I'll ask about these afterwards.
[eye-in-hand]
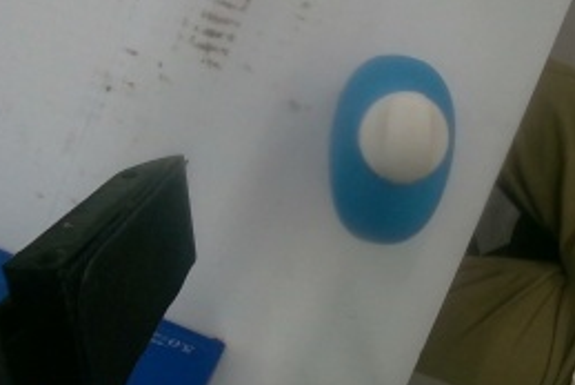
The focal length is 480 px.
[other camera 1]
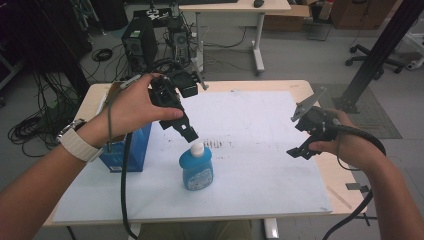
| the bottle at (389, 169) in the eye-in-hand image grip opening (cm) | 4.9 |
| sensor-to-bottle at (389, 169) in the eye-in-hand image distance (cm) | 17.4 |
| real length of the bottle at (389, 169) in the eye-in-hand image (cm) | 8.0 |
